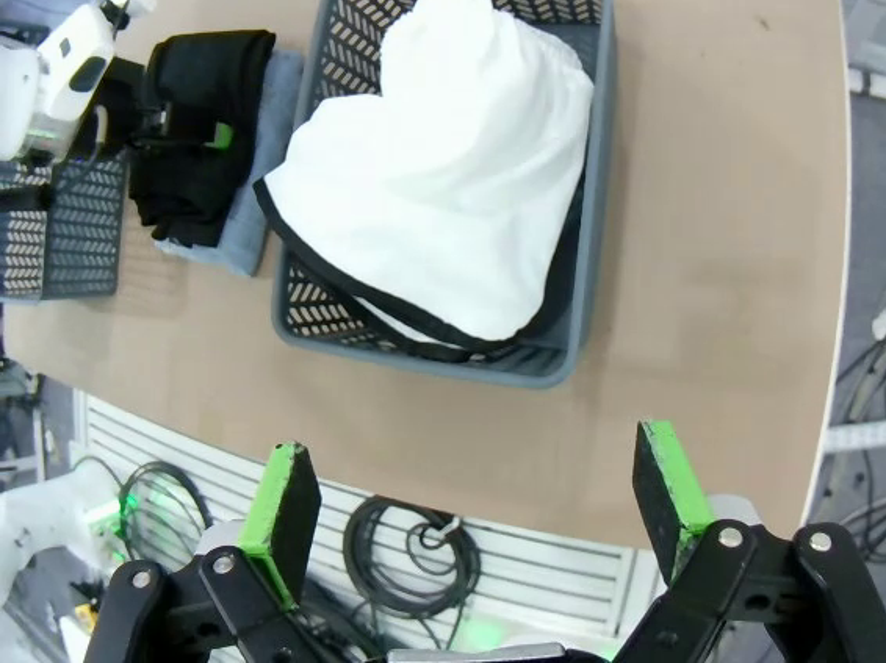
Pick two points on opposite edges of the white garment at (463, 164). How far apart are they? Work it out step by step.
True size: about 16.5 cm
Opposite edges: (358, 95), (561, 229)
Apparent size = sqrt((561 - 358)^2 + (229 - 95)^2) = 243 px
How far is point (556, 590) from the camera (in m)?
0.606
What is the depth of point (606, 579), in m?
0.589
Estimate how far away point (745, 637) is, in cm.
117.4
